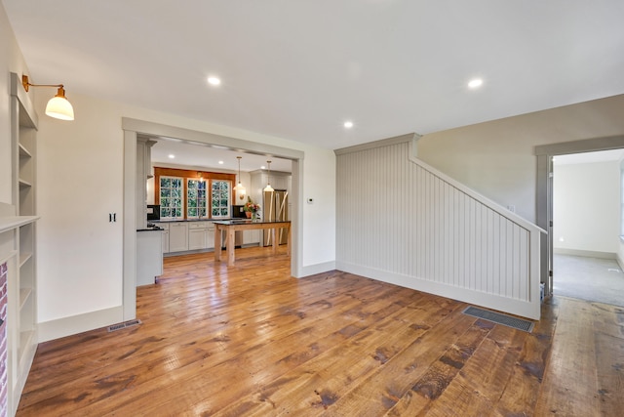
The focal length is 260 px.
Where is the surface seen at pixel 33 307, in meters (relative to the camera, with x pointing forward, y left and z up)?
(2.41, 2.55, -0.90)

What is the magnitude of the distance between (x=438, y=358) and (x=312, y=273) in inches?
115

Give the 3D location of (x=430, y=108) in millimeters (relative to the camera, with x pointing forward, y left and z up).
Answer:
(3078, -1388, 1165)

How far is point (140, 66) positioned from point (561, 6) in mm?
2930

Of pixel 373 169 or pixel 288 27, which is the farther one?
pixel 373 169

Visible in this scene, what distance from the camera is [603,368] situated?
2125 millimetres

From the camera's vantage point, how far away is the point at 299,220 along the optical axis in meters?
4.78

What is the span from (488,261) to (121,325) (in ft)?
14.7

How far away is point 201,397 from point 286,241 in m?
6.93

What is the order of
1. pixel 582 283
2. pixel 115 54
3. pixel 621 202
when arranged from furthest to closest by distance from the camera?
pixel 621 202
pixel 582 283
pixel 115 54

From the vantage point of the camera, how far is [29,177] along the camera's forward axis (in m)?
2.42

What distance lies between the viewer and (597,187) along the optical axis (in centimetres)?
668

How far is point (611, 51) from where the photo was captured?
192cm

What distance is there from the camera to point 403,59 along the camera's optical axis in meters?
2.06

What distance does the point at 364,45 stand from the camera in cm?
190

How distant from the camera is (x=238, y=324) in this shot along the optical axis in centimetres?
288

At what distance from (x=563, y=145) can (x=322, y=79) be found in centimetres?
356

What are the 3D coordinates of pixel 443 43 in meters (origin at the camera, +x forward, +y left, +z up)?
(1.86, -0.93, 1.16)

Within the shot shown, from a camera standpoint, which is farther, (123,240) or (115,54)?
(123,240)

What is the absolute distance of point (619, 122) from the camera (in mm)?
3275

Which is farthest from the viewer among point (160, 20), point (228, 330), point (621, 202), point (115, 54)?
point (621, 202)

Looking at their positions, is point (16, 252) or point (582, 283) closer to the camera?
point (16, 252)

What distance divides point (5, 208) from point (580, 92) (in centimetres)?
467
